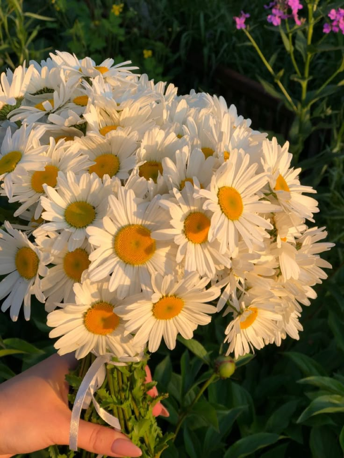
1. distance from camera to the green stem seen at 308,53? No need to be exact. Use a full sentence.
The distance from the camera to the green stem seen at 308,53 is 1012 mm.
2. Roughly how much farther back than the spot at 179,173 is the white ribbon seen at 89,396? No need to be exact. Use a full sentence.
The offset in depth of the white ribbon seen at 89,396 relative to the spot at 179,173 is 101 mm.
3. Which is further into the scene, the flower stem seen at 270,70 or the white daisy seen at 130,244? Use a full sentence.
Depth comparison of the flower stem seen at 270,70 and the white daisy seen at 130,244: the farther is the flower stem.
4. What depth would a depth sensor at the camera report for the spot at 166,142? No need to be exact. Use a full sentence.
From where the picture was taken, the spot at 166,142 is about 636 mm away.
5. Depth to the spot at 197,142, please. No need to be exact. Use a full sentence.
The distance from the camera to the spot at 197,142 is 639 mm.
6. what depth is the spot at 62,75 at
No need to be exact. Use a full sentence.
The distance between the lens and the spot at 62,75 is 681 mm.
